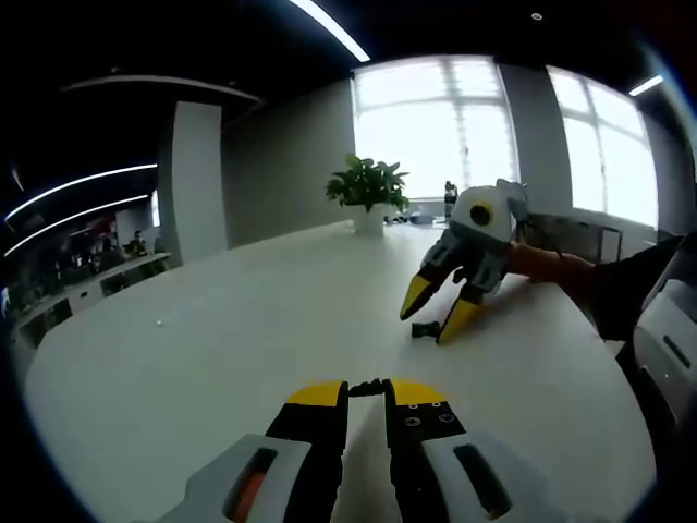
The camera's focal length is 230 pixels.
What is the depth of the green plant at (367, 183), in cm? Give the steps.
Real size ~ 33.0 cm
Edge pixels: (335, 177), (402, 190)
Apparent size = sqrt((402 - 335)**2 + (190 - 177)**2) = 68 px
Depth = focal length * real size / apparent size = 230 * 33.0 / 68 = 111.6 cm
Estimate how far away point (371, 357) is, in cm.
20.0
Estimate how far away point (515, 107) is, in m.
1.593
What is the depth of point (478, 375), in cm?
15.6
